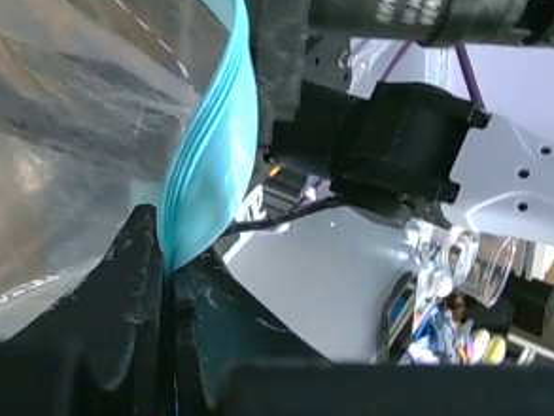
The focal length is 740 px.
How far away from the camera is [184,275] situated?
106mm

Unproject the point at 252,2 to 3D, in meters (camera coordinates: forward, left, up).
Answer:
(0.153, 0.005, 0.043)

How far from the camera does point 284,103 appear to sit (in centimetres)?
16.9

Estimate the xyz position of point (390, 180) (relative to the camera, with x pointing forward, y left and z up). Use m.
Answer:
(0.465, -0.068, 0.018)

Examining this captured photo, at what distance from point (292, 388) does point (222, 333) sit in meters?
0.05

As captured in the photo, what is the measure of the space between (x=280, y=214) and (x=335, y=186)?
105 mm

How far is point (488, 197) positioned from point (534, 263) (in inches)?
43.64

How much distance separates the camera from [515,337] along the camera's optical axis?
450.9 cm

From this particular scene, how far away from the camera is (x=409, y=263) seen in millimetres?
930

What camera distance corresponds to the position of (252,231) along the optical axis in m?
0.57

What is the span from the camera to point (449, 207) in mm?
454

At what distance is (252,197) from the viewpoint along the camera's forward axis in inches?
21.92

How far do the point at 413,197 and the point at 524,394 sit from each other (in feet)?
1.41

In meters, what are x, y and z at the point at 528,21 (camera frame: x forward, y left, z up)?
(0.174, -0.057, 0.043)

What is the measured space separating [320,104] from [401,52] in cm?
21.9

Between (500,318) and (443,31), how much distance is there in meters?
4.14

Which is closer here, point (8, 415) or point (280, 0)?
point (8, 415)

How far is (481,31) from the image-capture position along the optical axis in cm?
17.2

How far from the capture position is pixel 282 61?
0.526 ft
